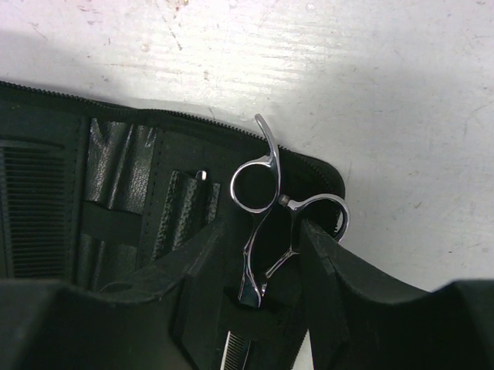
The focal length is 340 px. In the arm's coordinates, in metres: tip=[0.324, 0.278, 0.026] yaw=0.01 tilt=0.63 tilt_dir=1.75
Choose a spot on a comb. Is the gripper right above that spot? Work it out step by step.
Comb: pixel (25, 208)
Where the gripper would land: (263, 222)
Gap right in the image ≈ -0.114 m
Gap up in the image ≈ 0.004 m
Image right, in the arm's axes = (cos(yaw), sin(yaw)) = (cos(0.01), sin(0.01)) = (1.000, 0.010)
Image up, in the arm's axes = (-sin(yaw), cos(yaw)) = (-0.010, 1.000)
Move = gap right · image right + gap up · image up = -0.114 · (1.000, 0.010) + 0.004 · (-0.010, 1.000) = (-0.114, 0.003) m
Target = tip + move = (0.324, 0.278) + (-0.114, 0.003) = (0.210, 0.281) m
Distance to move = √((-0.114)² + 0.003²) = 0.114 m
Lined up (within 0.02 m)? 0.114 ≥ 0.02, so no
